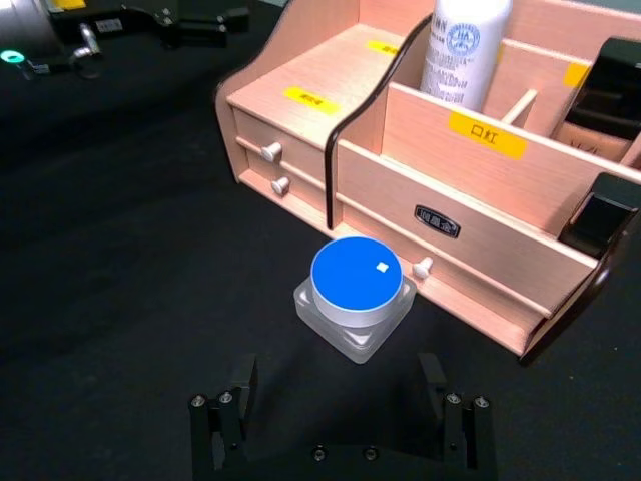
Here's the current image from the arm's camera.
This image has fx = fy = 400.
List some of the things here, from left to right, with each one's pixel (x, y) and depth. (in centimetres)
wooden desktop organizer: [332, 123], 27.9 cm
white bottle: [466, 37], 22.7 cm

